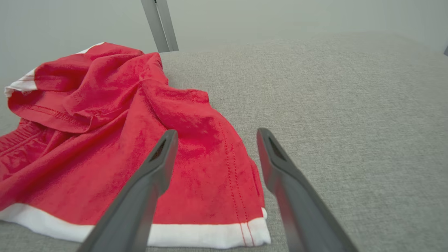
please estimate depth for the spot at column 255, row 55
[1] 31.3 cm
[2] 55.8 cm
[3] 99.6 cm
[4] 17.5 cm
[1]
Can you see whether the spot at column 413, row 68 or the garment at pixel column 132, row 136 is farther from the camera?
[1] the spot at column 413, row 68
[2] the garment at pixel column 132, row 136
[1]
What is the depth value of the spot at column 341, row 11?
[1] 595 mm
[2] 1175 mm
[1]
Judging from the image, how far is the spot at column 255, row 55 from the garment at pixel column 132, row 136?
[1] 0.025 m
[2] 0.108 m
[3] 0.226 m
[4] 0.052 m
[3]
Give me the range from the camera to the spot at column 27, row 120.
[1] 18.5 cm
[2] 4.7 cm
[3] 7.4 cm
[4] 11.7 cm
[1]
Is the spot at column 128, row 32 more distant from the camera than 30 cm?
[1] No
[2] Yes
[2]
